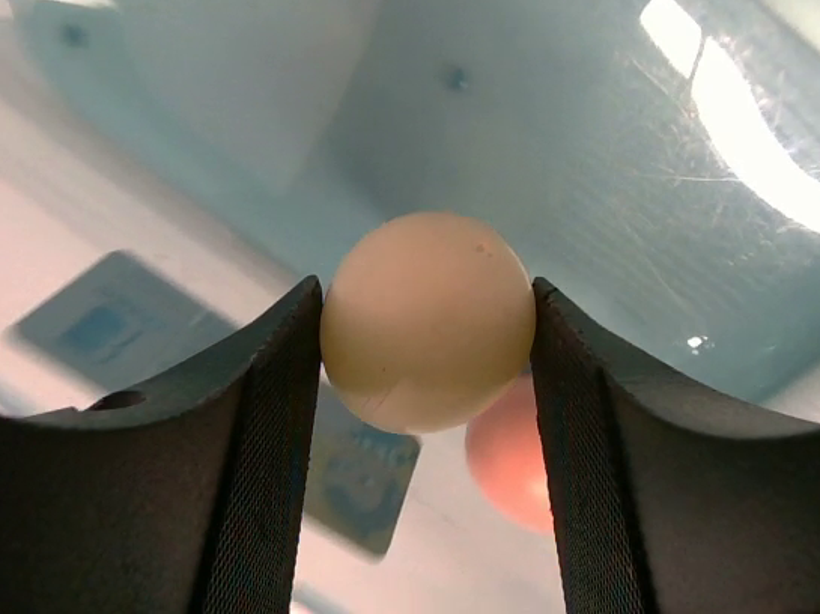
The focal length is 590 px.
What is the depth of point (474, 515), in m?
0.248
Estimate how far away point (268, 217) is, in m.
0.206
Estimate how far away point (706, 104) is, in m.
0.163
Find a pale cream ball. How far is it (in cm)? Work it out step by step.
Pixel: (428, 319)
Edges: (345, 402), (505, 243)
Span in the image = √((505 − 345)² + (402 − 243)²) = 226 px
Actual span ≈ 5.1 cm
Distance from the camera = focal length × actual span / span in the image = 590 × 5.1 / 226 = 13.3 cm
